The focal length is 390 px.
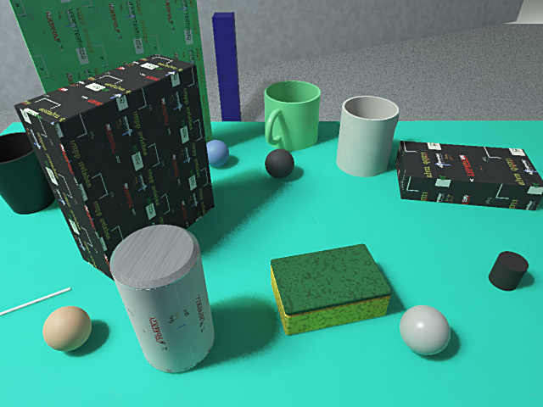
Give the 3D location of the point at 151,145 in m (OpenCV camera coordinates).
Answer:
(-0.121, -0.058, 0.397)

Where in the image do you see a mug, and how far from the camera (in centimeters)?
[292,116], 59.9 centimeters

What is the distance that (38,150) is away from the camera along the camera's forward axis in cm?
35.7

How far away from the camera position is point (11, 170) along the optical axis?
1.536ft

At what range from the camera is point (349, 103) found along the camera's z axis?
0.573 metres

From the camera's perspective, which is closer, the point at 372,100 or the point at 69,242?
the point at 69,242

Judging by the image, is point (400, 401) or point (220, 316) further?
point (220, 316)

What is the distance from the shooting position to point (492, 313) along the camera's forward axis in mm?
393

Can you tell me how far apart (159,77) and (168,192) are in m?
0.125

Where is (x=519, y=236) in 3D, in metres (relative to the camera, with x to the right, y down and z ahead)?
(0.300, 0.041, 0.477)

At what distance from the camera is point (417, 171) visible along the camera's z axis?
519 mm

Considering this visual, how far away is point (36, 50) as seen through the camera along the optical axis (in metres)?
0.433

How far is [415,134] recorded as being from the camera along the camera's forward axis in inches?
26.56

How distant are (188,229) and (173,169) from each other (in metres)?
0.092

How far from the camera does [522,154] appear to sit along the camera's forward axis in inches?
21.59

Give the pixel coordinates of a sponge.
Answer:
(328, 288)

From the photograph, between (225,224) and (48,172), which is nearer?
(48,172)

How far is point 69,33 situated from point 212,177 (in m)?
0.249

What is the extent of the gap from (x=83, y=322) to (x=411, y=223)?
0.383m

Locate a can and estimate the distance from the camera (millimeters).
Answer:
[165,295], 281 millimeters
